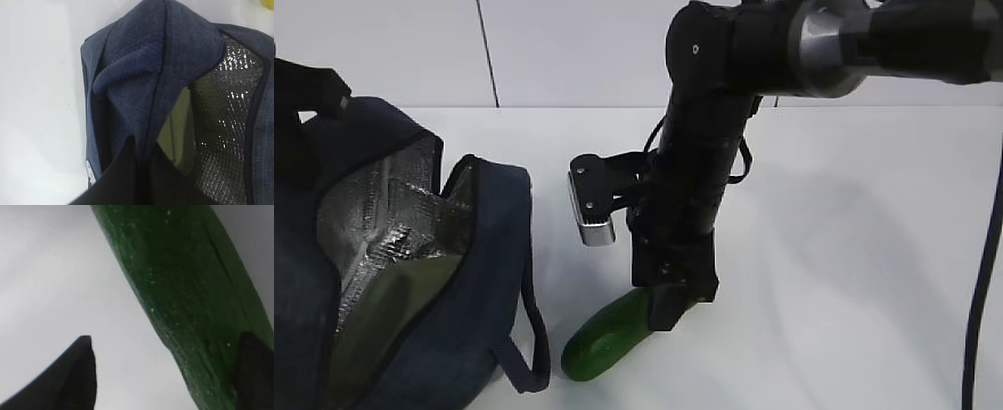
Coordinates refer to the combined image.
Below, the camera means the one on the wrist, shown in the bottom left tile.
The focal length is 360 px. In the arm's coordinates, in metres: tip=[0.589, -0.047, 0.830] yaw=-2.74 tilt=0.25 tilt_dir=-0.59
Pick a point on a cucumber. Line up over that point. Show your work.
Cucumber: pixel (173, 289)
Going straight down, the gripper lands at: (177, 312)
Offset right in the picture: about 0.003 m
Offset up in the picture: about 0.024 m
Picture right, in the arm's axes = (cos(yaw), sin(yaw)) = (cos(-2.74), sin(-2.74)) = (-0.920, -0.391)
Picture up, in the arm's axes = (-sin(yaw), cos(yaw)) = (0.391, -0.920)
Move = offset right * picture right + offset up * picture up = 0.003 * (-0.920, -0.391) + 0.024 * (0.391, -0.920) = (0.007, -0.023) m
New position = tip + move = (0.589, -0.047) + (0.007, -0.023) = (0.596, -0.070) m
Length of the move = sqrt(0.007^2 + (-0.023)^2) = 0.024 m
Lined up already (within 0.02 m)? 0.024 >= 0.02, so no
